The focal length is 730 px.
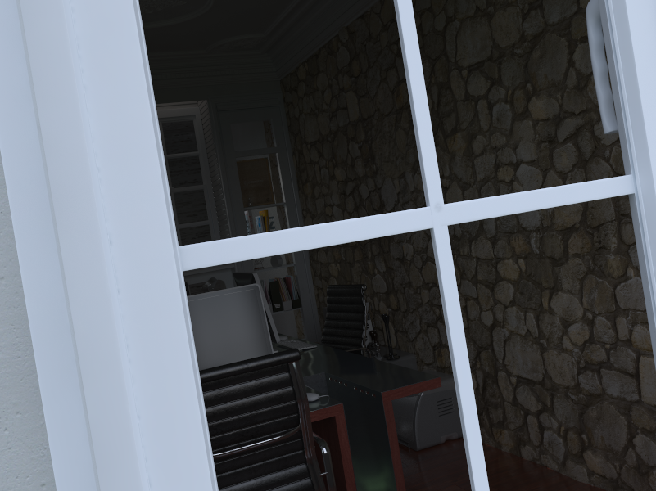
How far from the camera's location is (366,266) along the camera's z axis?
17.8 ft

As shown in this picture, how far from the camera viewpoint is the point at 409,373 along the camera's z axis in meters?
3.09

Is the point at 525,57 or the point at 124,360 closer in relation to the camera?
the point at 124,360

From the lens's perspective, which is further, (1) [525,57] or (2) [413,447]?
(2) [413,447]

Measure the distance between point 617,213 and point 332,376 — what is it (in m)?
1.43

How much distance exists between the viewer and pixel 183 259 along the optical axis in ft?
2.15

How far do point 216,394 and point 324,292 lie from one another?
404 cm

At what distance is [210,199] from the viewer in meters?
6.65

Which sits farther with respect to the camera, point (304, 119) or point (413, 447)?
point (304, 119)

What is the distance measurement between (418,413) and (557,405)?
0.99 m

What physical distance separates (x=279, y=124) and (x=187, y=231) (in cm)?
127

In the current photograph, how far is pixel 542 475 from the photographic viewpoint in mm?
3628

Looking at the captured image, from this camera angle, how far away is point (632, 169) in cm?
84

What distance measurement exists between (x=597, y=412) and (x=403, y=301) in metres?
1.86

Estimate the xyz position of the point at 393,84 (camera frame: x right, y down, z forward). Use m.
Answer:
(0.42, -1.03, 4.60)

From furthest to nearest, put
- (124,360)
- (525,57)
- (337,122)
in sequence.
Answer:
(337,122)
(525,57)
(124,360)

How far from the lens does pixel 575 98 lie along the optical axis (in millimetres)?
3081

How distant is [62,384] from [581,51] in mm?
2888

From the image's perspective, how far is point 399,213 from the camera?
2.40 feet

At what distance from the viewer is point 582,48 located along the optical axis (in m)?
2.99

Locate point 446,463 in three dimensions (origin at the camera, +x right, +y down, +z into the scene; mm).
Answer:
(661, 1212, 4036)

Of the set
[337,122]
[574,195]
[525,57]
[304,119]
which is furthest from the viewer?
[304,119]

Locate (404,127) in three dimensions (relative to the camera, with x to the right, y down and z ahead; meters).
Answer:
(0.48, -0.75, 4.55)
